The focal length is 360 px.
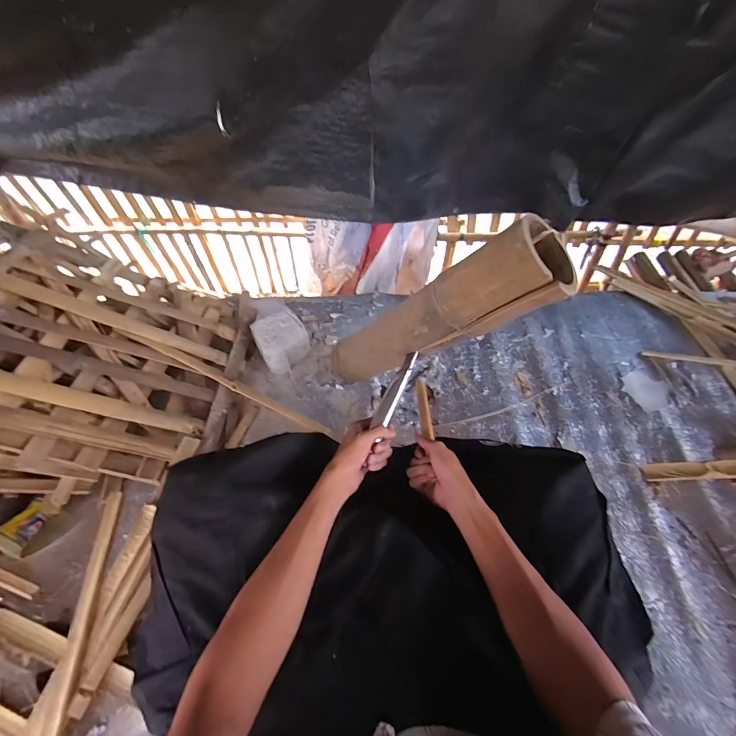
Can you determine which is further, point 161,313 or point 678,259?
point 678,259

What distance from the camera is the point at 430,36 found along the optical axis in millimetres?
853

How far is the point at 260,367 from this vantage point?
0.896 m

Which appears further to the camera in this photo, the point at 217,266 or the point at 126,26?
the point at 217,266

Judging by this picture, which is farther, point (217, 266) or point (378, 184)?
point (217, 266)

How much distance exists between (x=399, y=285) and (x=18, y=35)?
4.467ft

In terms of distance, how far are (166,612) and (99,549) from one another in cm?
25.1

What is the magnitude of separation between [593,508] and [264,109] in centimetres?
126.9

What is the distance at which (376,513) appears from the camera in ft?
1.744

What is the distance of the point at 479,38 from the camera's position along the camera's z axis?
33.65 inches

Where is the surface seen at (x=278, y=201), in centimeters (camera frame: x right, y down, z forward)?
(-33.4, -62.0, 133.8)

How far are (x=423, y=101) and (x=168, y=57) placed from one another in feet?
2.265

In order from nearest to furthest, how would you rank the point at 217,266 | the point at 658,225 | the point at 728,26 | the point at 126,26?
1. the point at 728,26
2. the point at 126,26
3. the point at 658,225
4. the point at 217,266

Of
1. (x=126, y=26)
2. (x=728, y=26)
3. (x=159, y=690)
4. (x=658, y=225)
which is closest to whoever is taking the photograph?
(x=159, y=690)

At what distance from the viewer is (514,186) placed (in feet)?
3.886

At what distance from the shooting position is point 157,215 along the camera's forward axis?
1.570 metres

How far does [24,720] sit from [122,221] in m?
1.701

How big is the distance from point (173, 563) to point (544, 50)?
1.290m

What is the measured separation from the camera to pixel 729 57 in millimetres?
875

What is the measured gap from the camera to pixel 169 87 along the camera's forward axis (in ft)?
3.310

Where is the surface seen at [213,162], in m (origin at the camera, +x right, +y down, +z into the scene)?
(-0.530, -0.703, 1.233)

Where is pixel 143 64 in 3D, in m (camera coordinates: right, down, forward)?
(-0.623, -0.842, 0.998)

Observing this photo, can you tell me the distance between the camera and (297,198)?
4.201ft
